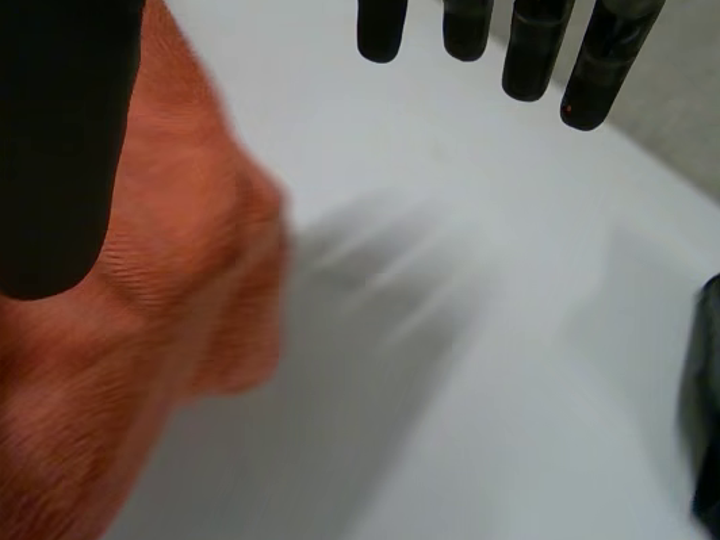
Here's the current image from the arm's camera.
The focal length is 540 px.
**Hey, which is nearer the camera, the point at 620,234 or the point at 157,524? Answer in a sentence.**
Of the two, the point at 620,234 and the point at 157,524, the one nearest the camera is the point at 157,524.

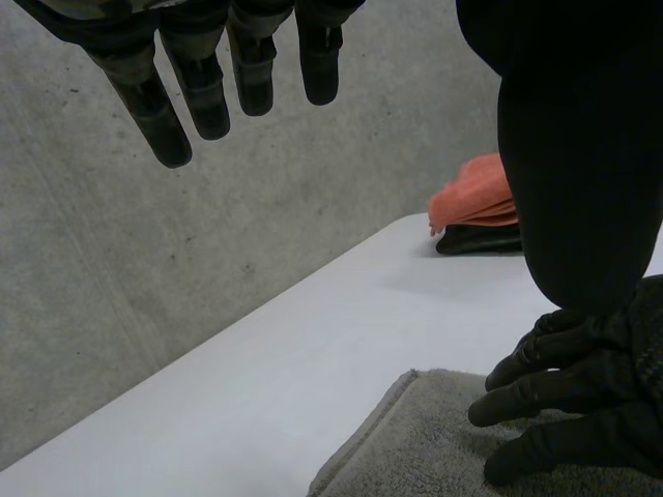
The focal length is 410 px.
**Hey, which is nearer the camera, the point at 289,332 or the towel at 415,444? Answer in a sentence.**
Of the two, the point at 289,332 and the towel at 415,444, the one nearest the camera is the towel at 415,444.

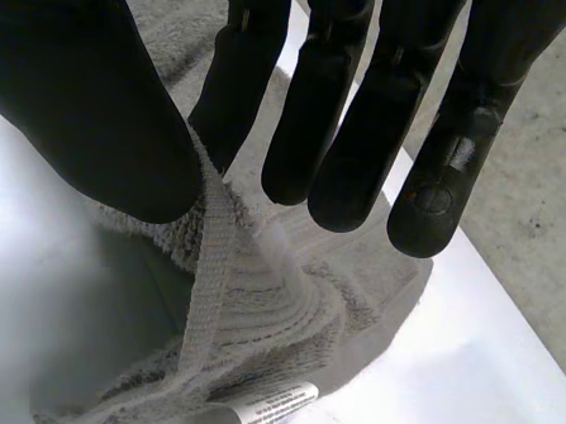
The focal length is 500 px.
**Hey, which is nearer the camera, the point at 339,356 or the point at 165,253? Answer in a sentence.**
Of the two, the point at 339,356 and the point at 165,253, the one nearest the camera is the point at 165,253.

